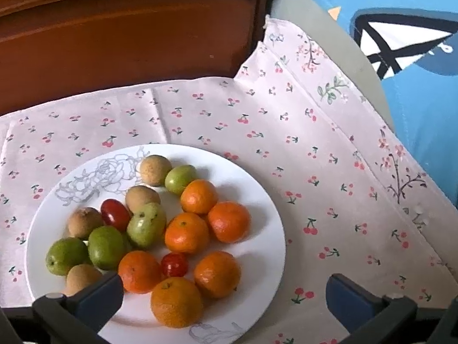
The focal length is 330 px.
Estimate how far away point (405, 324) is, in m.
0.07
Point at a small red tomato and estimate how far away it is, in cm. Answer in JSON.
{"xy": [174, 264], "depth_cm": 21.1}
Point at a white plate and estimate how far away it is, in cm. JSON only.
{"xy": [108, 175], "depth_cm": 27.9}
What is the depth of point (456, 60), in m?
0.15
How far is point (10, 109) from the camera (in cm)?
34.5
